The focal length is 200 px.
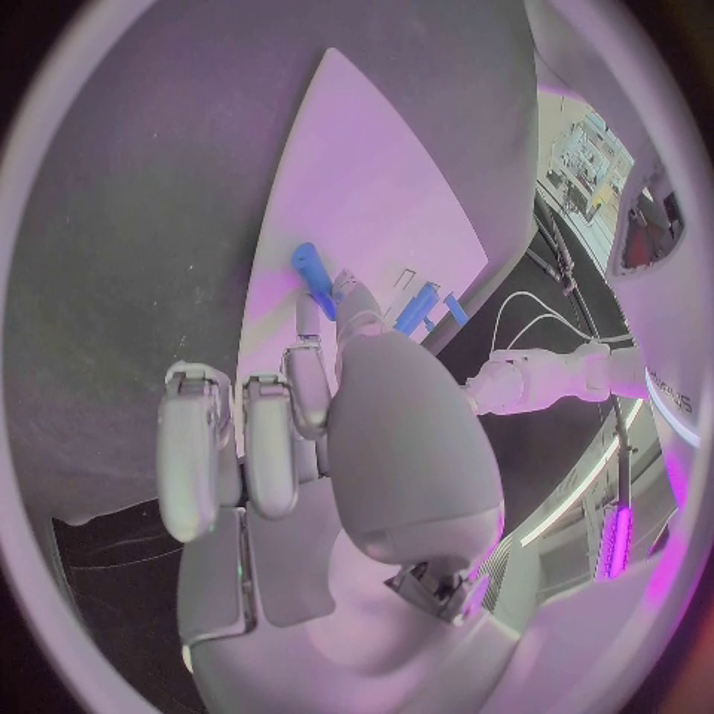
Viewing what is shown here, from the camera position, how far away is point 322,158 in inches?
2.95

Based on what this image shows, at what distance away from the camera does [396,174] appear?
3.98 inches

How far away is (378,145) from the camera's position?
8.2cm

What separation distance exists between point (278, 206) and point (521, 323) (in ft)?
2.62

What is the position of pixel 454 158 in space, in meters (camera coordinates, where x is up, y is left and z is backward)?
(0.119, -0.078, -0.111)

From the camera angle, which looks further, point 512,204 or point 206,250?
point 512,204

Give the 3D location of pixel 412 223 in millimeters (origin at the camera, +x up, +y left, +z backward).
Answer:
(83, -49, -140)

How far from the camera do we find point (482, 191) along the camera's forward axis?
0.16 m

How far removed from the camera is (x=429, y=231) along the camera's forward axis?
0.517 feet

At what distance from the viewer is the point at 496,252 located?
30.9 centimetres

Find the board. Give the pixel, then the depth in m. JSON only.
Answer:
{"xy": [387, 195], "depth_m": 0.109}

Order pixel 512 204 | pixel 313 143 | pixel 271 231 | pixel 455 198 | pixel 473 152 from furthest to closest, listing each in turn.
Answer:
1. pixel 512 204
2. pixel 455 198
3. pixel 473 152
4. pixel 271 231
5. pixel 313 143

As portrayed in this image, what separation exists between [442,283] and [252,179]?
24.7 centimetres

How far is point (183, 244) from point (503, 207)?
1.129ft

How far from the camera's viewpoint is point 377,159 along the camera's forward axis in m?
0.09

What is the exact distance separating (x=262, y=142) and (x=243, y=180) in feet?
0.05

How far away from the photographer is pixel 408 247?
158mm

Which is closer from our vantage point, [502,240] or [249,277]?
[249,277]
